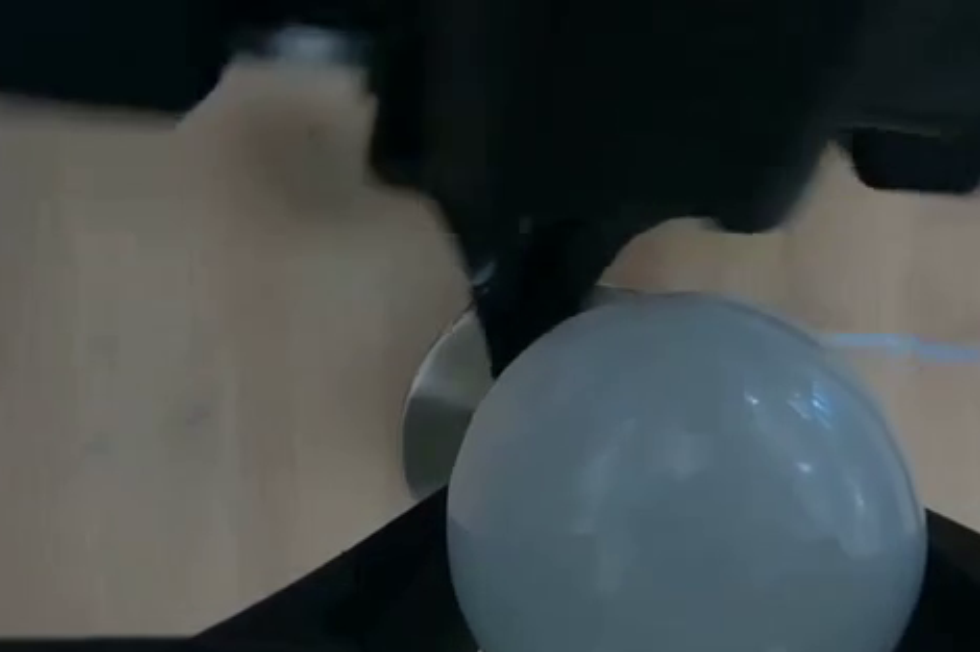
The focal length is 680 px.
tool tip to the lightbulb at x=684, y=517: 0.038 m
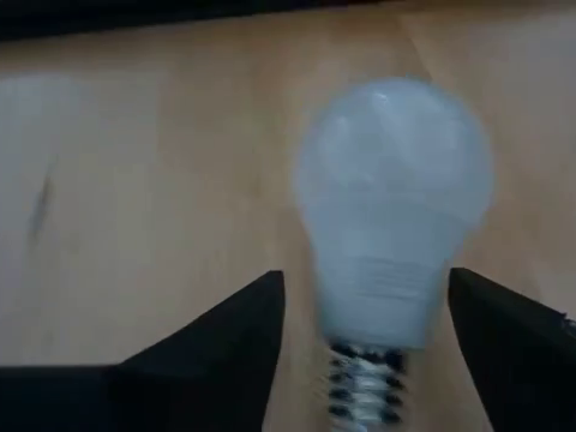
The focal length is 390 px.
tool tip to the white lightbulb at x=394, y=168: 0.034 m
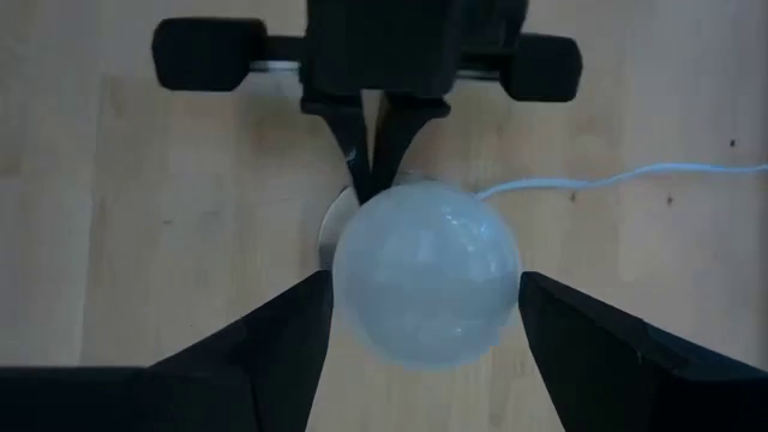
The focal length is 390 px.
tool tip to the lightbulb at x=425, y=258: 0.010 m
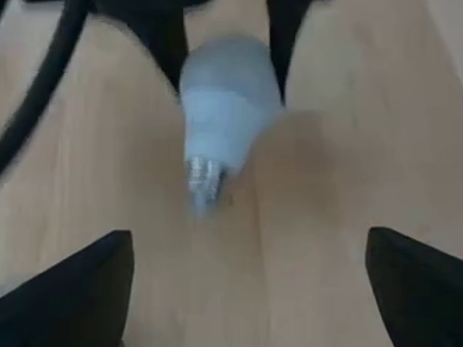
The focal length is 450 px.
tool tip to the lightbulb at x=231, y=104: 0.128 m
